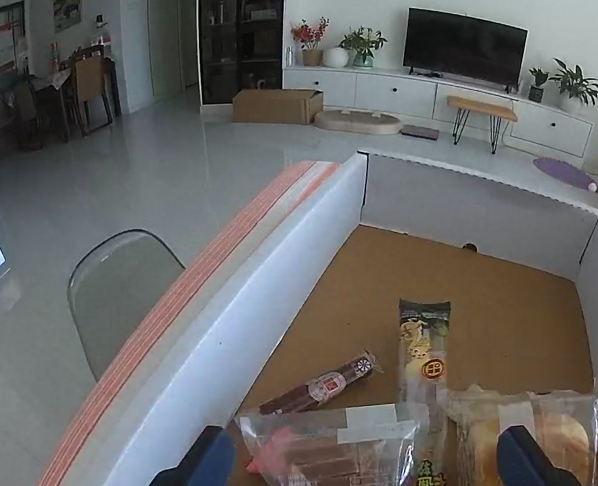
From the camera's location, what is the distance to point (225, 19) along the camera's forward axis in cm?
283.8

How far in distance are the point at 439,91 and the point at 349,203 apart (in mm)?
2517

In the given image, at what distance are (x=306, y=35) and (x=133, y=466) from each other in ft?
10.405

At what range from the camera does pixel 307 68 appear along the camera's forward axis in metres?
2.800

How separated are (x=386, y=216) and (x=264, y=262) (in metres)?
0.260

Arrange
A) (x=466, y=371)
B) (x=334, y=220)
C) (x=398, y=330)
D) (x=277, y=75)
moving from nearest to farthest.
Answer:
(x=466, y=371)
(x=398, y=330)
(x=334, y=220)
(x=277, y=75)

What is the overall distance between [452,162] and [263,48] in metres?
1.825

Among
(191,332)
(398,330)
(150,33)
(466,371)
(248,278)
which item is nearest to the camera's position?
(191,332)

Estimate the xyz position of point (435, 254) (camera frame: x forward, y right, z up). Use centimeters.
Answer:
(42.0, 15.6, -1.0)

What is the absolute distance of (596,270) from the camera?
1.030 ft

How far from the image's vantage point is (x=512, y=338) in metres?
0.307

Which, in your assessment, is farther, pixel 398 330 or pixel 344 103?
pixel 344 103

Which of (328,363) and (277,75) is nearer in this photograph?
(328,363)

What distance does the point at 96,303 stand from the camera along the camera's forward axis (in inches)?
24.08

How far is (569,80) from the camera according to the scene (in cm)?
210.5

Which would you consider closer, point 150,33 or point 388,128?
point 388,128

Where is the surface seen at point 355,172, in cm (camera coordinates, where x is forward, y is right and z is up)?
(39.6, 5.7, 7.5)

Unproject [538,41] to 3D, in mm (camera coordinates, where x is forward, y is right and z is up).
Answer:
(2124, 1607, 1612)

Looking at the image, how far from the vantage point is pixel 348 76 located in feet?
8.890

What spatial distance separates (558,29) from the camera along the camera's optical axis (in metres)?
2.006

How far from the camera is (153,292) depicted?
0.704m

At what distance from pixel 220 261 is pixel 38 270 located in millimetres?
1625

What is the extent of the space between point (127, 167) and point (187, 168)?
0.537m
